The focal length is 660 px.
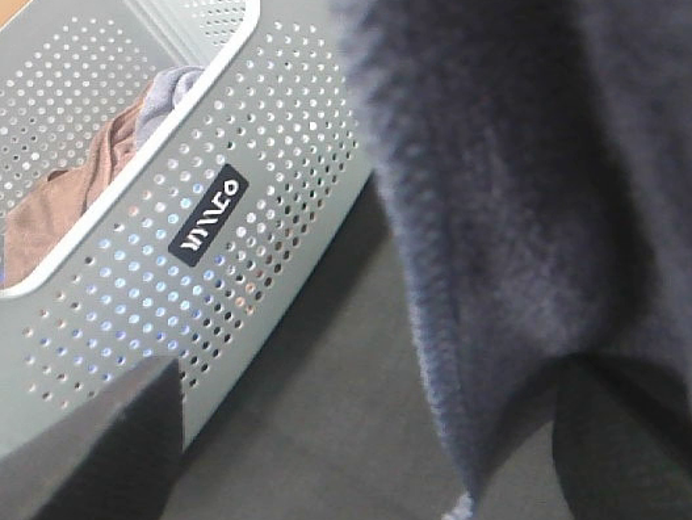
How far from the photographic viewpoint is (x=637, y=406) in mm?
96

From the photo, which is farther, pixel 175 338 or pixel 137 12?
pixel 137 12

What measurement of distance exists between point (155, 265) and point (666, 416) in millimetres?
284

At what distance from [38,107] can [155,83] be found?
0.093 m

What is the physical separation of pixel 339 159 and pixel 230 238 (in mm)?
96

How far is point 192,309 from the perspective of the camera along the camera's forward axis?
36.4cm

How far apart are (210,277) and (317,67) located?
0.138 m

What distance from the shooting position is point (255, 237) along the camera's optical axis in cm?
38.5

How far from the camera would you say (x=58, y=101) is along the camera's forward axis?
0.534m

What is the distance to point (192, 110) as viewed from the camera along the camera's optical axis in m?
0.327

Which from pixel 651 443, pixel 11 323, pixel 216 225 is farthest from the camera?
pixel 216 225

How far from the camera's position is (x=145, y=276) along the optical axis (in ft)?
1.104

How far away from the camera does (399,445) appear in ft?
1.097

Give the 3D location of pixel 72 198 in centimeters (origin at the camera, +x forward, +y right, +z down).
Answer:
(52.0, -21.2, -4.8)

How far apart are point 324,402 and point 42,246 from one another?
272 mm

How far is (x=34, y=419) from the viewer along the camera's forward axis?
0.317 m

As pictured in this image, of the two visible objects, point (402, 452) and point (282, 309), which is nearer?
point (402, 452)

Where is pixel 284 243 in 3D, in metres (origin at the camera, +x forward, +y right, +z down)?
(0.404, -0.038, -0.010)

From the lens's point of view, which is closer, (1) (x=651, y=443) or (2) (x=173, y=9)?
(1) (x=651, y=443)

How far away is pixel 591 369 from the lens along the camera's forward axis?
0.108 m

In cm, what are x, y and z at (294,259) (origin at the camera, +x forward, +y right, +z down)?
(41.5, -3.2, 0.0)

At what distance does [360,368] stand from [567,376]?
26.3 cm

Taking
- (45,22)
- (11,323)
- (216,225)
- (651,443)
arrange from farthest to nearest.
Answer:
(45,22)
(216,225)
(11,323)
(651,443)
